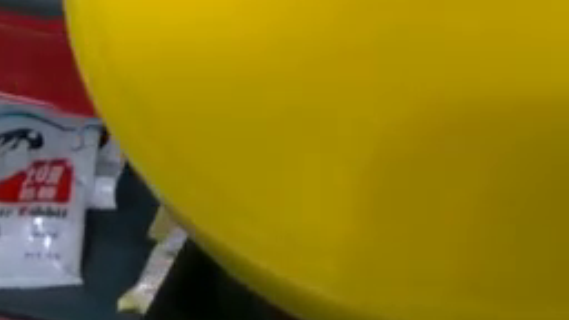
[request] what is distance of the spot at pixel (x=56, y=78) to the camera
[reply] 312 millimeters
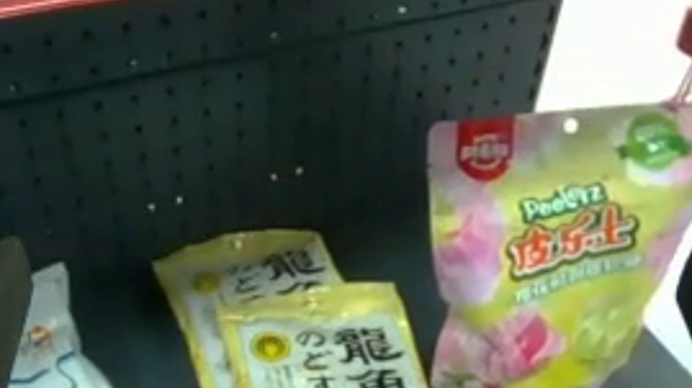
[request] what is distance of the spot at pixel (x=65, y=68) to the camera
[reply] 534 millimeters
